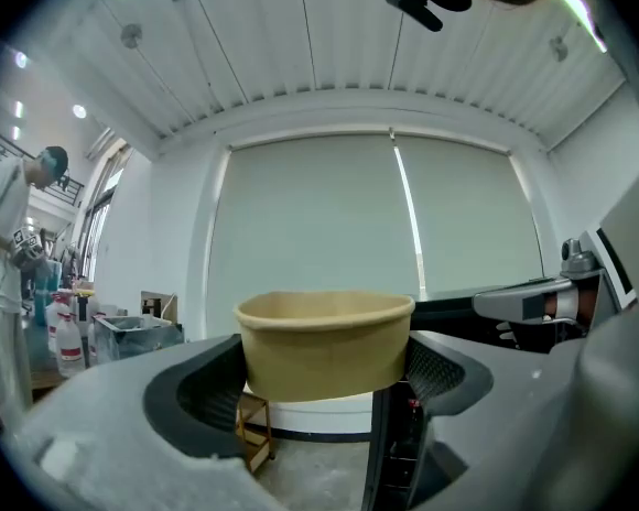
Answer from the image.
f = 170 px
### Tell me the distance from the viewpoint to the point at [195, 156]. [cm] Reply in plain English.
The point at [195, 156] has a depth from the camera of 138.6cm.

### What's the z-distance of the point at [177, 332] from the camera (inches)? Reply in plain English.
The point at [177, 332] lies at roughly 37.2in from the camera.

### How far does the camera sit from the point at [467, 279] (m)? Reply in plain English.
The range from the camera to the point at [467, 279] is 1.089m.

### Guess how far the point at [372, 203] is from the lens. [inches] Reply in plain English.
The point at [372, 203] sits 50.9in from the camera.

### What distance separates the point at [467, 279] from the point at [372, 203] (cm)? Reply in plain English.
Straight-line distance, the point at [467, 279] to the point at [372, 203]: 102.4cm.

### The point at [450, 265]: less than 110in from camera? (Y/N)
Y

